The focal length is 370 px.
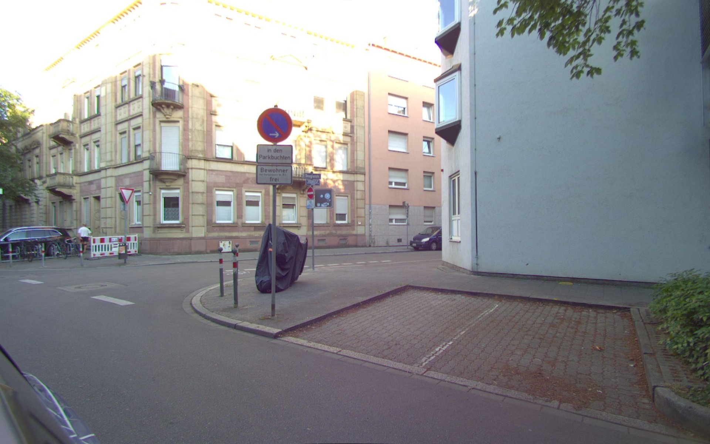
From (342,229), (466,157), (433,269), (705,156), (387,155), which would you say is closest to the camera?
(705,156)

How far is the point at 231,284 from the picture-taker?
9.89 m

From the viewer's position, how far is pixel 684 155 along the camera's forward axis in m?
7.56

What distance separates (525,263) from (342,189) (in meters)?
17.0

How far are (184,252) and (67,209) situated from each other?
13.6m

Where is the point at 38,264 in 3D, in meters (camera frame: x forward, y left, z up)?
(16.94, 14.27, -1.94)

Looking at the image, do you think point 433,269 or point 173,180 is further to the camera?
point 173,180

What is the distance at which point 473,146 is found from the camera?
10033 mm

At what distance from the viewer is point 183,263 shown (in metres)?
17.3

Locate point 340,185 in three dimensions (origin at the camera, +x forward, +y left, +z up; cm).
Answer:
(2512, 62, 235)

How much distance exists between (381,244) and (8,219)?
35.7 meters

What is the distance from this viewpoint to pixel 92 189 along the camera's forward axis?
79.9 ft

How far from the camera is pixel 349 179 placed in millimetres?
25545

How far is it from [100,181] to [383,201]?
1860 cm

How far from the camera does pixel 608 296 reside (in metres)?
6.96

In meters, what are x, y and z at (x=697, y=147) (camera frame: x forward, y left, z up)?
(7.44, -7.01, 1.44)

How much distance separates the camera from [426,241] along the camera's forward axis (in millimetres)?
24364

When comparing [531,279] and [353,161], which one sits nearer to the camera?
[531,279]

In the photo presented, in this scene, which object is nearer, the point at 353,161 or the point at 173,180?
the point at 173,180

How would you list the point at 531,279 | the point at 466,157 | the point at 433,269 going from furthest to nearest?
the point at 433,269 → the point at 466,157 → the point at 531,279

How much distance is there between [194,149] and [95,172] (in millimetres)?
9023

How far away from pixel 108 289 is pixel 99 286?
79 centimetres

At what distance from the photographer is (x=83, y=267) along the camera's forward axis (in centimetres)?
1564
